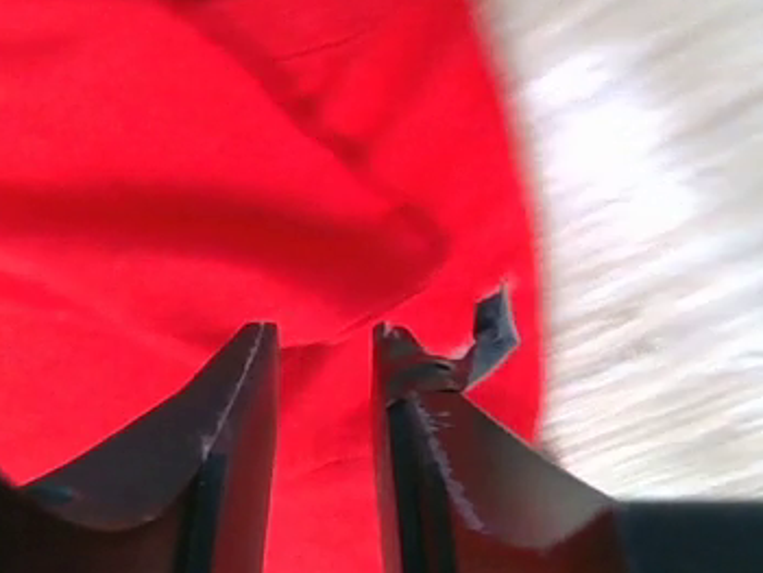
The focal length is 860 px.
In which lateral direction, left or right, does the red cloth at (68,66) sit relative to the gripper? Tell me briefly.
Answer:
My answer: left.
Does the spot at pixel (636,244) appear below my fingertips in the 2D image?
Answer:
No.
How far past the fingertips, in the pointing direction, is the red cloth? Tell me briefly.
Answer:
Approximately 11.4 cm.
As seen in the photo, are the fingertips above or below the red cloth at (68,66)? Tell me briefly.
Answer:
The fingertips appear below the red cloth at (68,66) in the photo.
